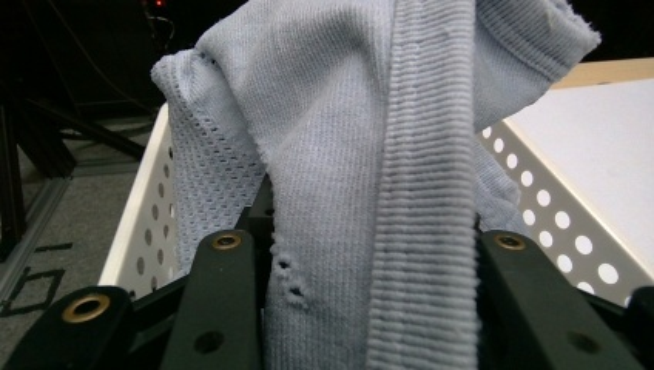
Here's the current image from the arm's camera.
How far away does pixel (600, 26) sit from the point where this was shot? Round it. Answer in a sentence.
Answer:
Its depth is about 46 in.
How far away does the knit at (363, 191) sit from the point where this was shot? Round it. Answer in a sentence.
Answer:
Its depth is about 3 in.
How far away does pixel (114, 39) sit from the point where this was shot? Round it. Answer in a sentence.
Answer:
Its depth is about 49 in.
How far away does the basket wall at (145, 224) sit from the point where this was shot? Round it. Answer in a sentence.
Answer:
Its depth is about 6 in.
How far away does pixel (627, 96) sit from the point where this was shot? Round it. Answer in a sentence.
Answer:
Its depth is about 15 in.
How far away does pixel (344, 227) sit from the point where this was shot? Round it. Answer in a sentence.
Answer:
Its depth is about 3 in.
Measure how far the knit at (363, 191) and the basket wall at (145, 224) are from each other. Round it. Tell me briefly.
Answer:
Close to 5 in.
